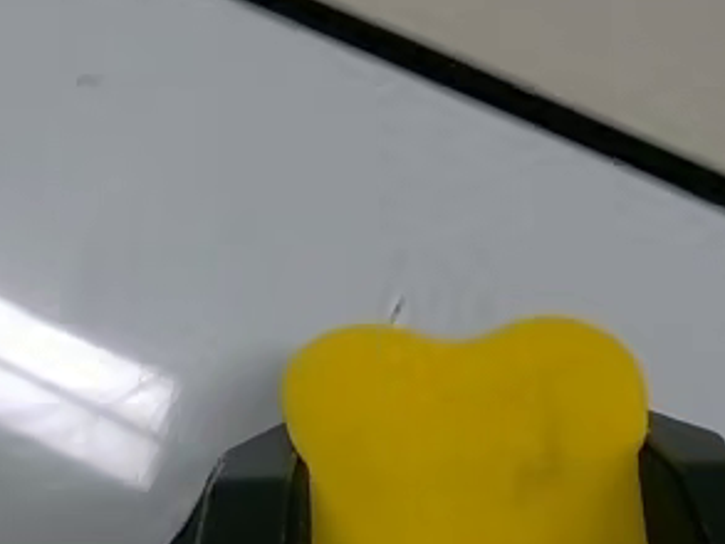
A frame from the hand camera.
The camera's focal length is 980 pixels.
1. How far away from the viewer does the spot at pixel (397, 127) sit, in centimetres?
It's 12.6 cm away.
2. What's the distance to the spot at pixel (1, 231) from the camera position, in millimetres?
Approximately 117 mm.
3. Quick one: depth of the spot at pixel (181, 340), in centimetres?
The camera is 11.5 cm from the spot at pixel (181, 340).
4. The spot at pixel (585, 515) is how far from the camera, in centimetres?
It's about 8.5 cm away.
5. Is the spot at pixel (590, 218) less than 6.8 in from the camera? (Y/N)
Y
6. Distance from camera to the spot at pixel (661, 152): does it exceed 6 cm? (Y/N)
Y
